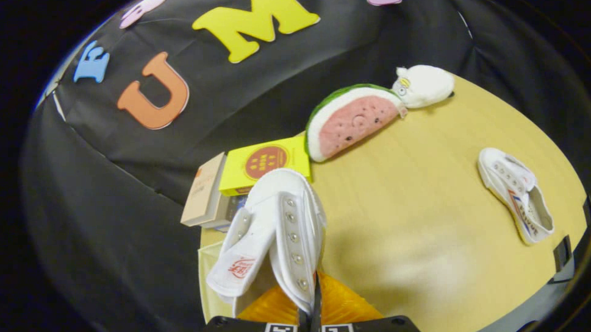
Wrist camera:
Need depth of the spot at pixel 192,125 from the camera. Close to 27.8 inches.
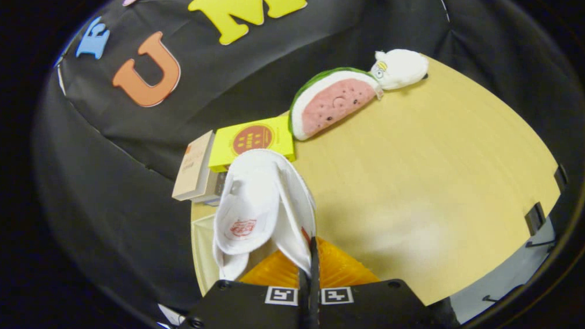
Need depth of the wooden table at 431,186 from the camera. Close to 12.1 inches.
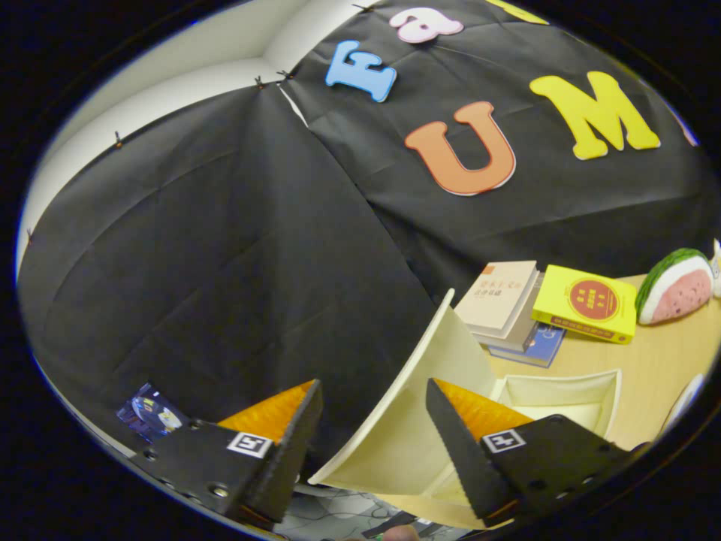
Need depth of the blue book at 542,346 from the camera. Close to 15.9 inches.
